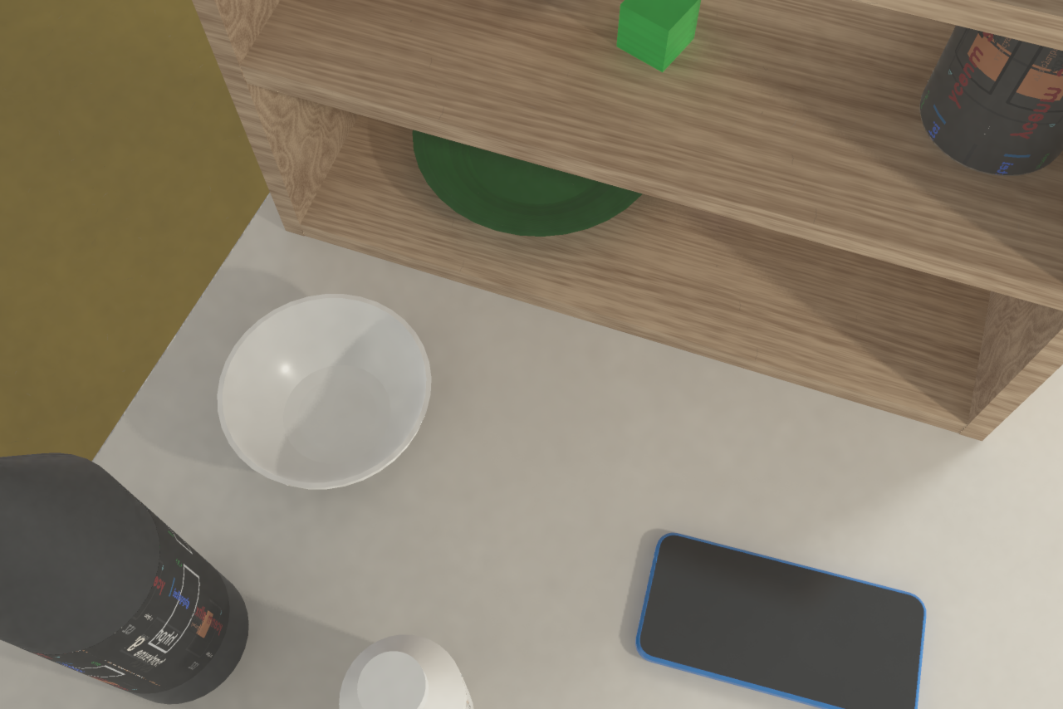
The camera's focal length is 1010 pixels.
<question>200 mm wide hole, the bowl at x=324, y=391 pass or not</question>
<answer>Yes.</answer>
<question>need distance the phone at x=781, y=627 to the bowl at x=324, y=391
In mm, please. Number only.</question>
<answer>307</answer>
